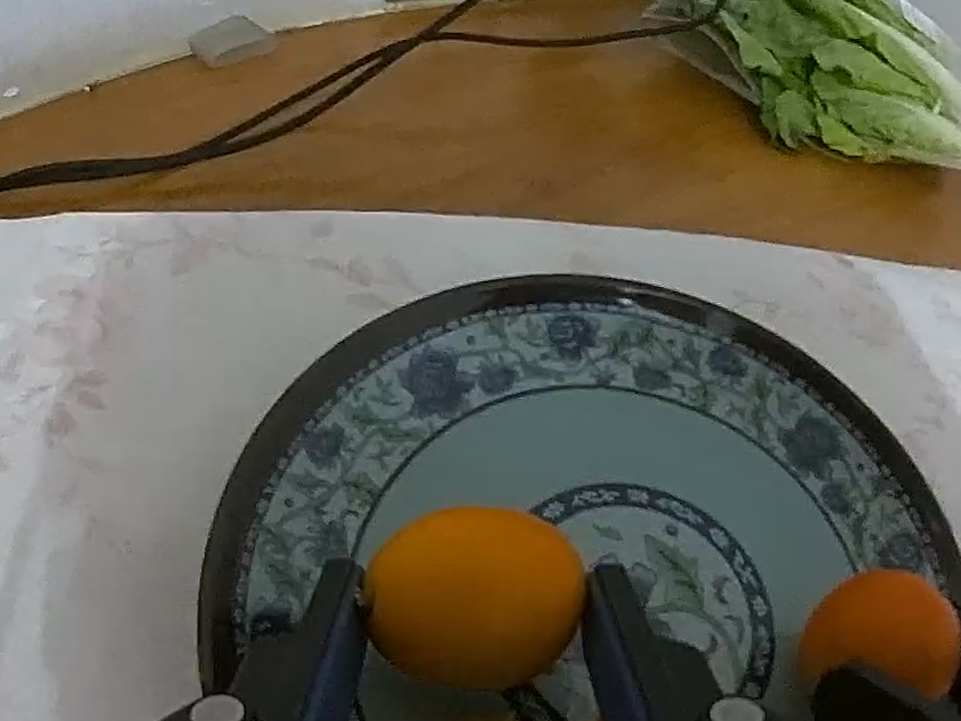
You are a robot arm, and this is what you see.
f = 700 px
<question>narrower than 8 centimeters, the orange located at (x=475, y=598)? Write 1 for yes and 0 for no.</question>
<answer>1</answer>
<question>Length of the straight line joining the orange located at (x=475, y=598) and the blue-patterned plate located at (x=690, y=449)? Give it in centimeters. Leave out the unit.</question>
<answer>8.9</answer>
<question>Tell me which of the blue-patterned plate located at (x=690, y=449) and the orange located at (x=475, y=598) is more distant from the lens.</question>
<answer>blue-patterned plate</answer>
